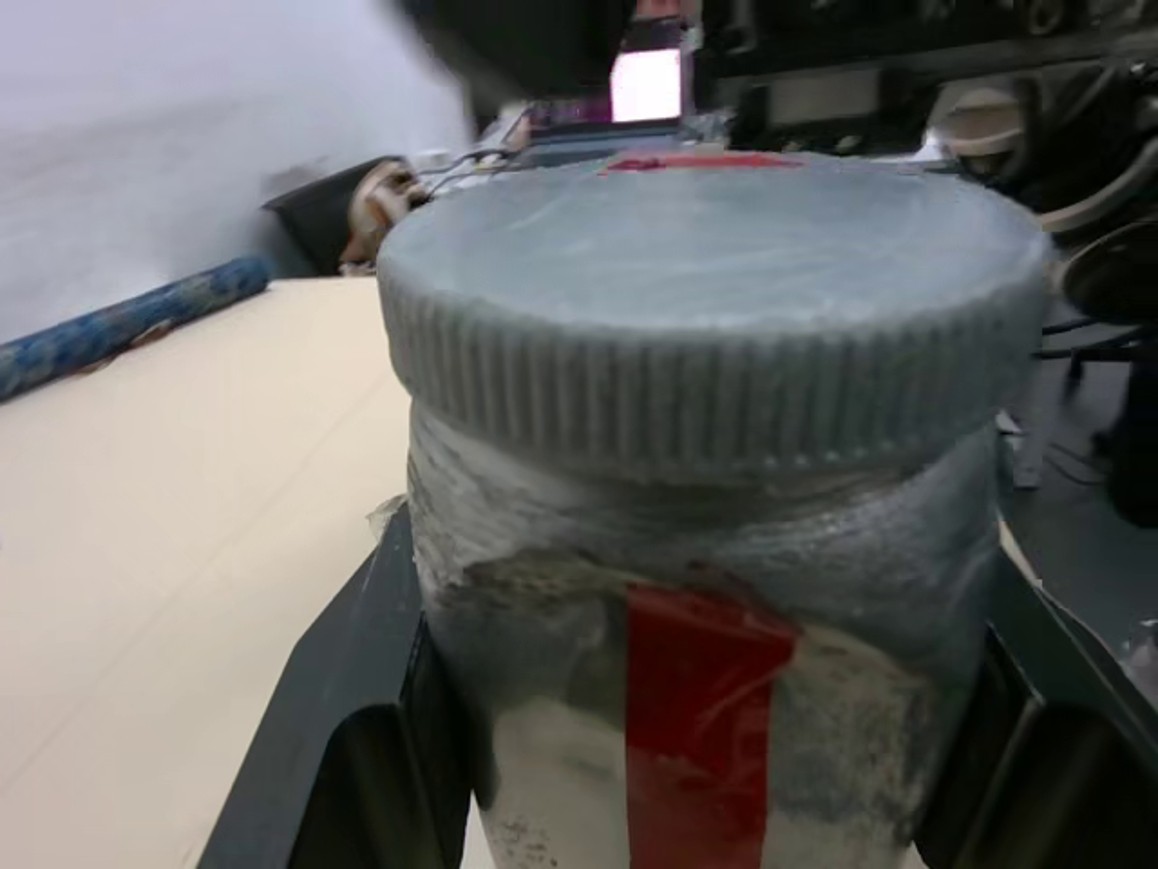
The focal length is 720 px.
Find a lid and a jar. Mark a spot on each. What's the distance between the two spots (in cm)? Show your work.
Lid: at (634, 353), depth ≈ 4.9 cm
Jar: at (710, 381), depth ≈ 4.9 cm
Difference in the image plane ≈ 0.6 cm
Depth difference = 4.9 - 4.9 = 0.0 cm
Straight-line distance = sqrt(difference in the image plane^2 + depth difference^2) = sqrt(0.6^2 + 0.0^2) = 0.6 cm
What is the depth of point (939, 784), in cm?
6.5
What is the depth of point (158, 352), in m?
0.707
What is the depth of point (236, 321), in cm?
76.1
